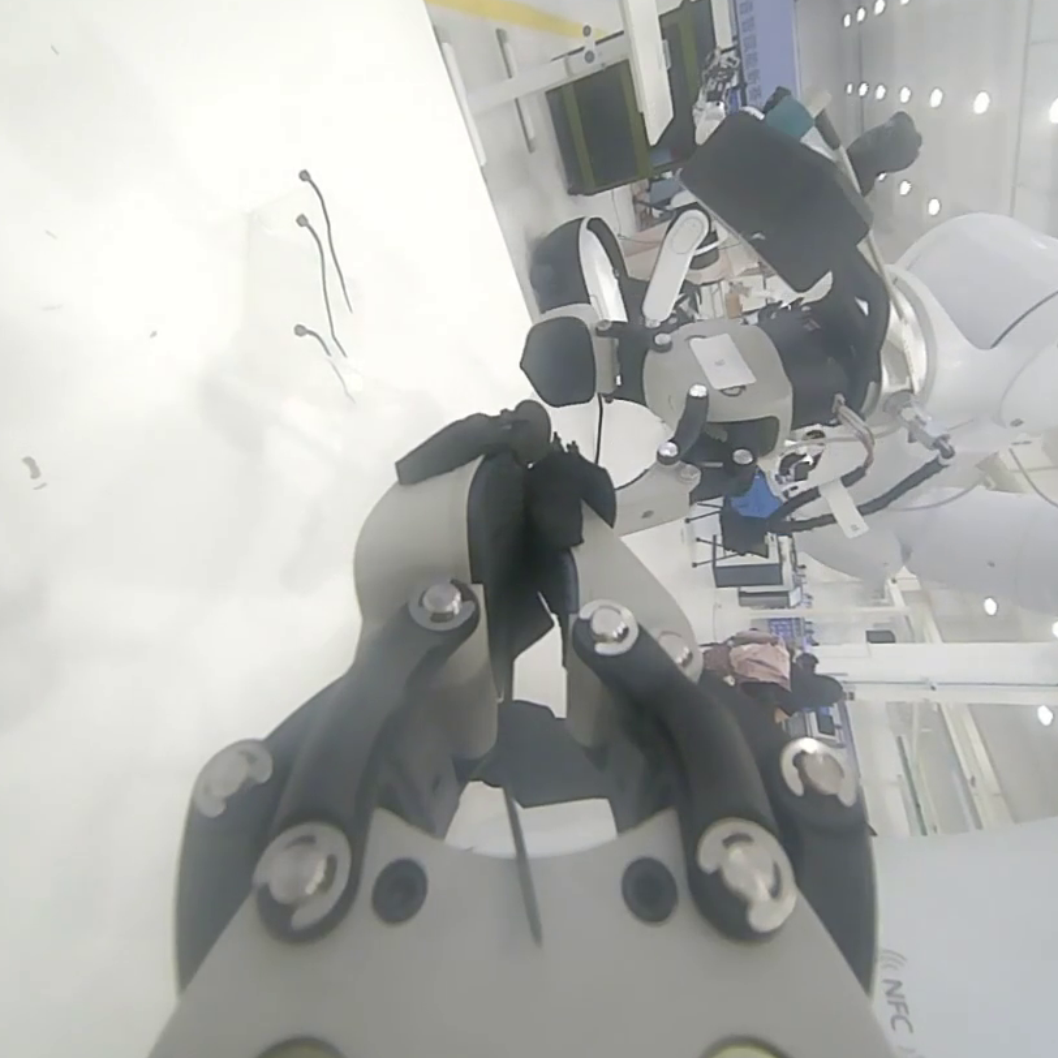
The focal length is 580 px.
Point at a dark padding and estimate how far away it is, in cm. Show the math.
Pixel: (557, 358)
Edge pixels: (551, 318), (565, 405)
Apparent span = √((565 - 551)² + (405 - 318)²) = 88 px
Actual span ≈ 4.8 cm
Distance from the camera = focal length × actual span / apparent span = 580 × 4.8 / 88 = 31.6 cm
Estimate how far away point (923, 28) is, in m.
5.192
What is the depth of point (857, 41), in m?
5.550
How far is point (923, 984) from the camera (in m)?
0.230
